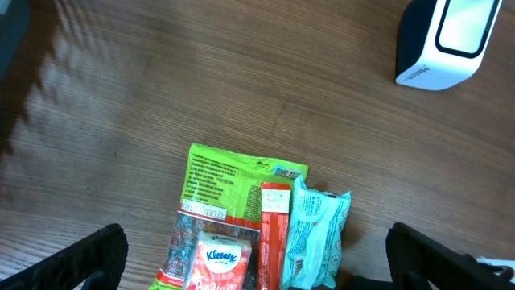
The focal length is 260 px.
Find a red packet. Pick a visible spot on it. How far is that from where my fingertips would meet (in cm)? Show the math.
Where the fingertips would meet: pixel (255, 238), depth ≈ 9.5 cm
Red packet: pixel (276, 192), depth ≈ 28.9 cm
Ahead = object depth - fingertip depth = 28.9 - 9.5 = 19.4 cm
Right of the fingertips ≈ 2.1 cm
Down from the fingertips ≈ 1.8 cm
Total distance = √(ahead² + right² + down²) = √(19.4² + 2.1² + 1.8²) = 19.6 cm
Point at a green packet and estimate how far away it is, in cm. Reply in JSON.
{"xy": [226, 173], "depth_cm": 28.6}
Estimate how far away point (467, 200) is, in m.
0.383
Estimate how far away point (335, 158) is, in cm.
34.1
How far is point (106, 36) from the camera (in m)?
0.291
